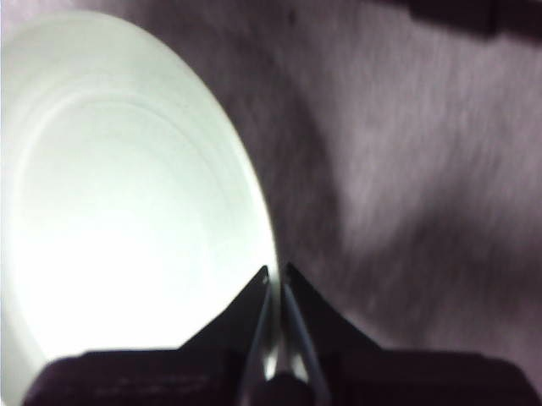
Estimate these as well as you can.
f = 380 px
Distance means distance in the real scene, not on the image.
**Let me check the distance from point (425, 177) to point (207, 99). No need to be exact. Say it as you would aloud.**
Eighty-three millimetres.

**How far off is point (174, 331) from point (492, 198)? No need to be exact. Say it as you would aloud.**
One hundred thirty-two millimetres.

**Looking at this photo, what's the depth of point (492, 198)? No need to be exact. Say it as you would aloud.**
One hundred seven millimetres.

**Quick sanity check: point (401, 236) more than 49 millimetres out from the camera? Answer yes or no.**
Yes.

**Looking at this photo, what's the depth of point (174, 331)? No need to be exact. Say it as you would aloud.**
One hundred sixty-four millimetres.

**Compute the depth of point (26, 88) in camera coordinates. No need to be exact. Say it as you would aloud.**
One hundred seventy-four millimetres.

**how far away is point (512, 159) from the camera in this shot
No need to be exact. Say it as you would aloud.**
One hundred four millimetres.

